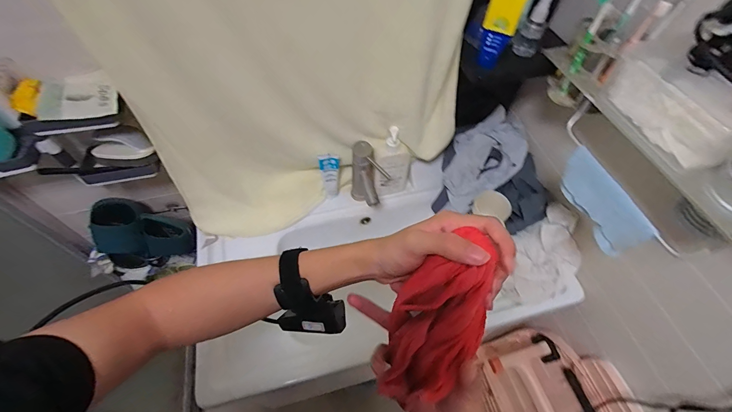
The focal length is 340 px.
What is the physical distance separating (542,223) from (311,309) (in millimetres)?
617

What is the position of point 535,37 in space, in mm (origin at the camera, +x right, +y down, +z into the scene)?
(300, -298, 600)

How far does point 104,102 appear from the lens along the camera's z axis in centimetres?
52.4

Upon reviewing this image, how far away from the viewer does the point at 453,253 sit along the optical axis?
263 millimetres

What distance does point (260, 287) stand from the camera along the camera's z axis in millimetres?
345

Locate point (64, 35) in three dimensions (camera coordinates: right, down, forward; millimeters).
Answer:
(-505, -286, 567)

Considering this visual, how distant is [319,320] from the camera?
1.180 ft

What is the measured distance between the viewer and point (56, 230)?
2.694ft

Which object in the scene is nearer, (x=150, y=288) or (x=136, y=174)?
(x=150, y=288)

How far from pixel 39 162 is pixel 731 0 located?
103.2cm

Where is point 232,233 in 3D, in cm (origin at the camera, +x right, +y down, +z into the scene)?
(-32.3, 6.7, 82.1)

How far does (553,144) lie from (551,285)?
0.312m

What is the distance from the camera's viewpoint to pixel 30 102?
522 millimetres

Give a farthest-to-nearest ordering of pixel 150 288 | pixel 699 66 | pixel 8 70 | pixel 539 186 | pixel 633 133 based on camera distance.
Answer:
1. pixel 539 186
2. pixel 8 70
3. pixel 633 133
4. pixel 699 66
5. pixel 150 288

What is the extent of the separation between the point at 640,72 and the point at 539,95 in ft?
1.024

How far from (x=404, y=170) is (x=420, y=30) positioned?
339mm

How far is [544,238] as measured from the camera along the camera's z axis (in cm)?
74.2

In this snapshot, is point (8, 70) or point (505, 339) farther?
point (505, 339)

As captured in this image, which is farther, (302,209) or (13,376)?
(302,209)

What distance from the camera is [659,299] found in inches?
23.36

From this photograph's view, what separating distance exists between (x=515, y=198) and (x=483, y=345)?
505mm

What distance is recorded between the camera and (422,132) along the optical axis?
73.8cm

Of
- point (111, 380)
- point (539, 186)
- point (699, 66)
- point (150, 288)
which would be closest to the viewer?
point (111, 380)
